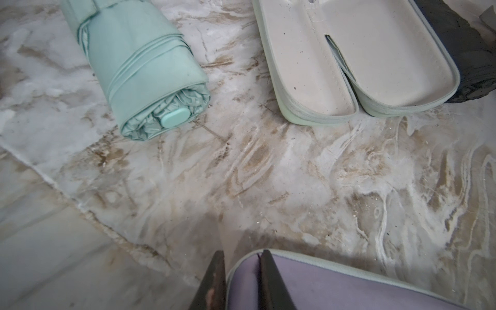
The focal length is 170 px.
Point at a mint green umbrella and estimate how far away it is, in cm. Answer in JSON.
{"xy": [152, 78], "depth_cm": 11.1}
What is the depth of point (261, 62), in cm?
17.6
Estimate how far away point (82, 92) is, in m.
0.139
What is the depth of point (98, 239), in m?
0.111
